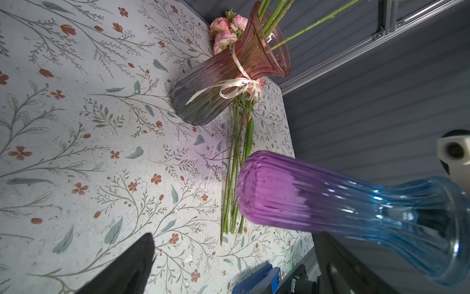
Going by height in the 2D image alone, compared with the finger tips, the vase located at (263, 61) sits higher.
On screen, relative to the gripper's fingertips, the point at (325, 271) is lower.
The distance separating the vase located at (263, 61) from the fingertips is 8 in.
